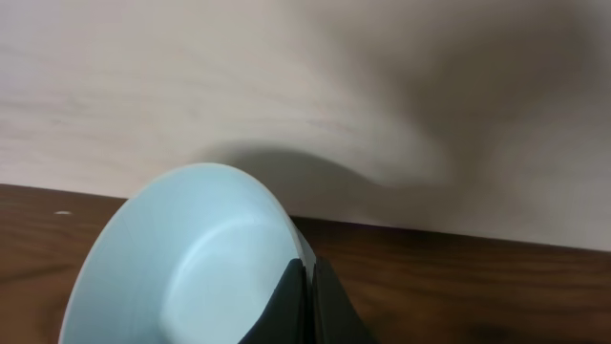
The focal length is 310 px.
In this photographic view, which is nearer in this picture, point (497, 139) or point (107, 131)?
point (497, 139)

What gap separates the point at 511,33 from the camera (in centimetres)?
10.0

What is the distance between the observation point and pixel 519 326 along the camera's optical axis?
219mm

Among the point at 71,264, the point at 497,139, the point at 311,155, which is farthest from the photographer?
the point at 71,264

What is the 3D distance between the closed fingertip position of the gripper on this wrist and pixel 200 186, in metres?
0.07

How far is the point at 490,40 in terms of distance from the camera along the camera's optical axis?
0.10 meters

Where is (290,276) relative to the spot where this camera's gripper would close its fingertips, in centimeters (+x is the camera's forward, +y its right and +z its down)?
(-2.0, -0.3, -0.9)

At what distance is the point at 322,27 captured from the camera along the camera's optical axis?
0.349 ft

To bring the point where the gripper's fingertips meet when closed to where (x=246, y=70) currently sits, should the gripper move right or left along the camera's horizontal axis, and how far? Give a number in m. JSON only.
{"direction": "left", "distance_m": 0.023}

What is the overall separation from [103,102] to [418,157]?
0.17 m

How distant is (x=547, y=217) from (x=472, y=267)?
0.06 metres

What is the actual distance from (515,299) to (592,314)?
0.05m

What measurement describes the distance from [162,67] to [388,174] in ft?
0.44

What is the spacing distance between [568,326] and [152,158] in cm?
31.3

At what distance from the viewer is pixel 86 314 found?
124 mm

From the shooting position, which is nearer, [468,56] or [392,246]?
[468,56]

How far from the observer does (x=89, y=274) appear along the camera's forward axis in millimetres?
128

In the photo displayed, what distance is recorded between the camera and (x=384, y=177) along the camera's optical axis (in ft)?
0.62

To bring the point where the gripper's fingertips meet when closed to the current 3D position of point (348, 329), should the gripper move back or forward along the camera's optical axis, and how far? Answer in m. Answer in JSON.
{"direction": "back", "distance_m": 0.043}

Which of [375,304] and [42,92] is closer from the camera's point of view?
[42,92]

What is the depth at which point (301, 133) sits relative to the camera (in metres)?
0.16

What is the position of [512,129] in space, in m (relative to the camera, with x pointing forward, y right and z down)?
(0.138, 0.094, -0.019)

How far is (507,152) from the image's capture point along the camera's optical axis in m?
0.15

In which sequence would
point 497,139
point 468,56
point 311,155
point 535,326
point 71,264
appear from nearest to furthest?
point 468,56 < point 497,139 < point 311,155 < point 535,326 < point 71,264

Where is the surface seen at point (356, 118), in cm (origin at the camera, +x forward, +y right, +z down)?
(14.6, 2.5, -2.4)

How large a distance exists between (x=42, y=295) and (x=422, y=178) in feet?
1.05

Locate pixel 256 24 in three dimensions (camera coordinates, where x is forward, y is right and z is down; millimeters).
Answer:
(109, -16, -52)
